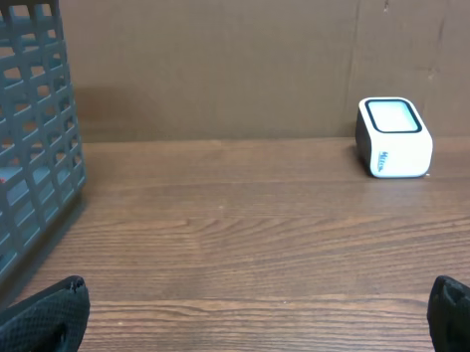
Relative to where the hand is now, is the white barcode scanner left or right? right
Advance the TCP 7.8 inches along its approach direction: would it remain short of the white barcode scanner? yes
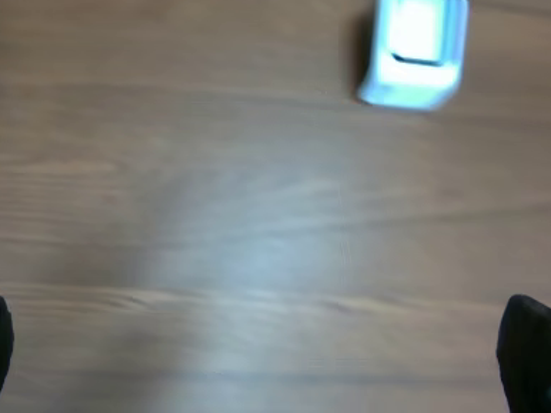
Relative to where the hand is now, is the white barcode scanner left or right? right
Advance the TCP 7 inches along its approach direction: would it remain short of the white barcode scanner? yes
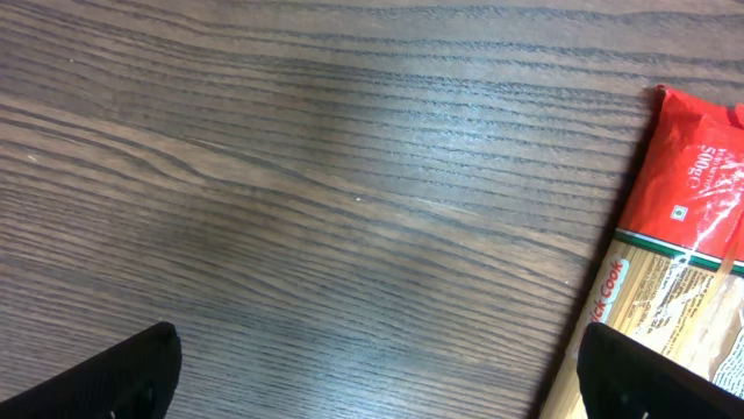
Relative to where the hand is now, is the pasta package left or right? right
Advance the TCP 3.6 inches along its approach direction: would it remain short of the pasta package? no
